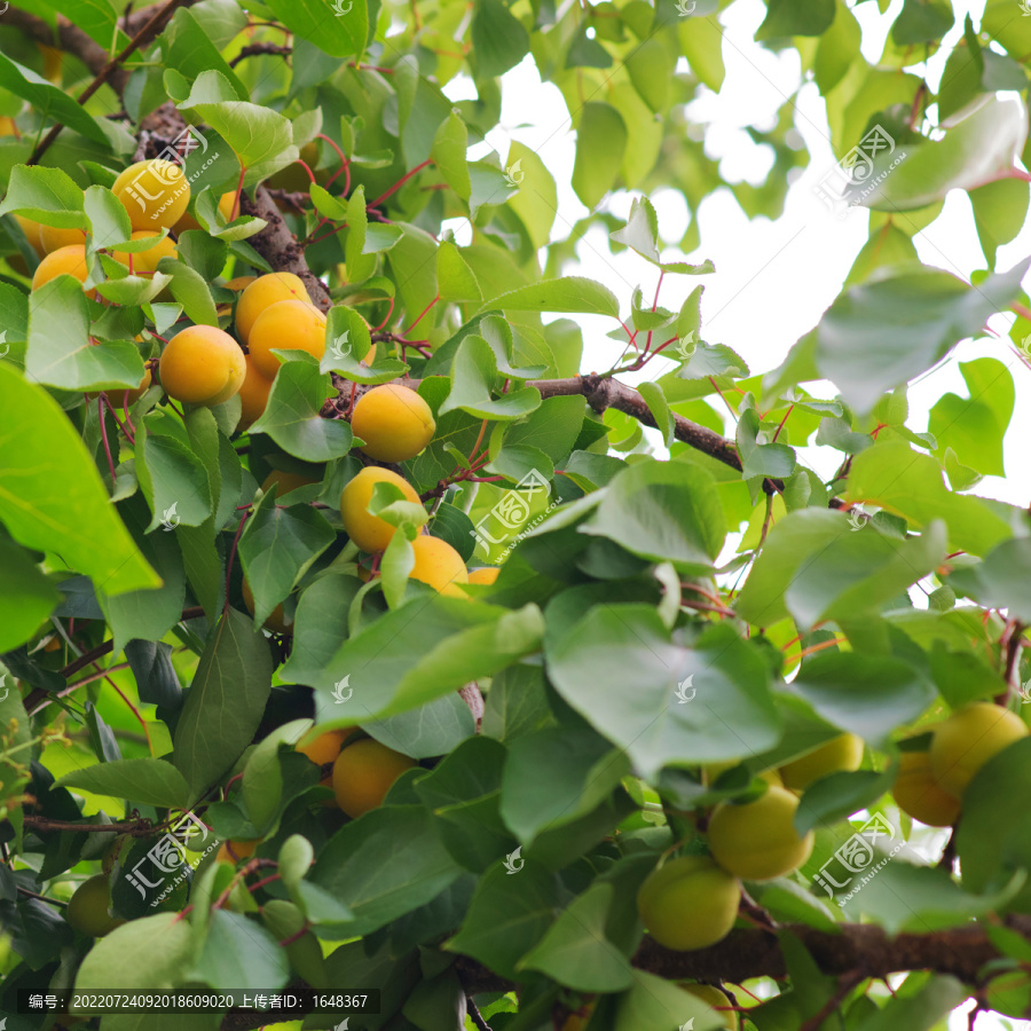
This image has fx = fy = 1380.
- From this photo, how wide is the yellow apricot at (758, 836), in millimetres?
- 41 mm
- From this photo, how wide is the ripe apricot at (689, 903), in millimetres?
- 41 mm
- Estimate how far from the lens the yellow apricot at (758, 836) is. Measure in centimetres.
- 54.4 cm
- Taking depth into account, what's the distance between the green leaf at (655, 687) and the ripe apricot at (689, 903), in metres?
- 0.099 m
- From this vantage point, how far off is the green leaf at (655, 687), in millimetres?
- 510 mm
